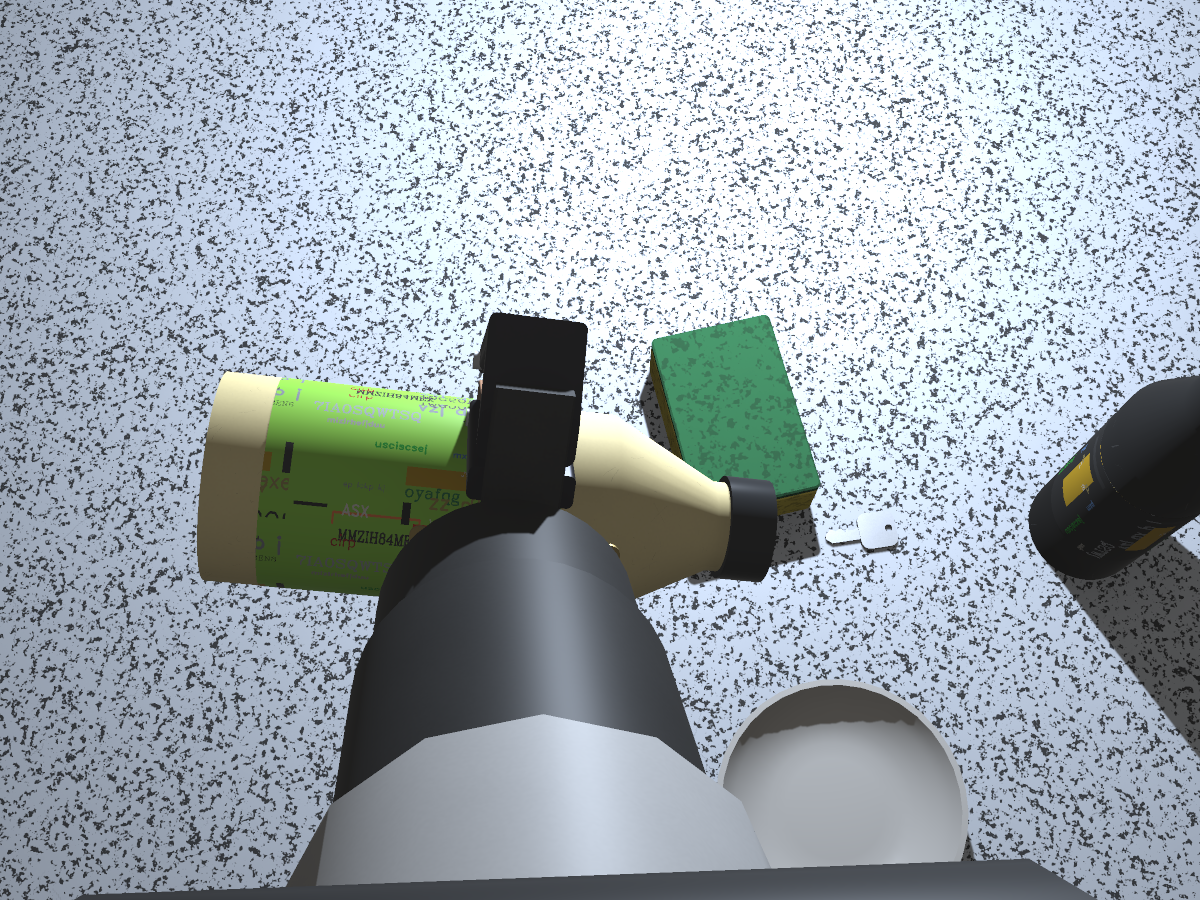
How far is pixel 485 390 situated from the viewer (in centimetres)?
30.6

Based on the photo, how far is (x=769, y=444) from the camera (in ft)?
2.350

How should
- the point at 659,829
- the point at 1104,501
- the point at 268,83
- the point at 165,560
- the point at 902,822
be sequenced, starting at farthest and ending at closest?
the point at 268,83 → the point at 165,560 → the point at 902,822 → the point at 1104,501 → the point at 659,829

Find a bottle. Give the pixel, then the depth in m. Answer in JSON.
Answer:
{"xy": [403, 466], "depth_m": 0.355}

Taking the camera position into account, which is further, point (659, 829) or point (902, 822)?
point (902, 822)

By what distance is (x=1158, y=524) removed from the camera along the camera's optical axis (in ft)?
2.076

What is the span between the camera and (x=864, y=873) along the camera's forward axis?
147 mm

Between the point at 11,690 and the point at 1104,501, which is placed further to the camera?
the point at 11,690

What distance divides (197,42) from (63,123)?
0.096 meters

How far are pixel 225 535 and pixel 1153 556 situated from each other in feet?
1.819

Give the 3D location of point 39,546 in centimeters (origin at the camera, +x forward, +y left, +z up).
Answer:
(74.0, 30.6, -5.3)

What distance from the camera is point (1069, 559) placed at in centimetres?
71.3

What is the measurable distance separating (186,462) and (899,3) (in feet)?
1.709

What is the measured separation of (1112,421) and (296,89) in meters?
0.519

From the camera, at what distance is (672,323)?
0.784m

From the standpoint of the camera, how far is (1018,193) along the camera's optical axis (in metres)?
0.812

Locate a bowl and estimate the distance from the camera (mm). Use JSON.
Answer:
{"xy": [846, 779], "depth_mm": 693}

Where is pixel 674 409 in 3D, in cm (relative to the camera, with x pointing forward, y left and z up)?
(72.3, -4.0, 2.2)

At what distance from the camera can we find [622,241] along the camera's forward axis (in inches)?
31.57
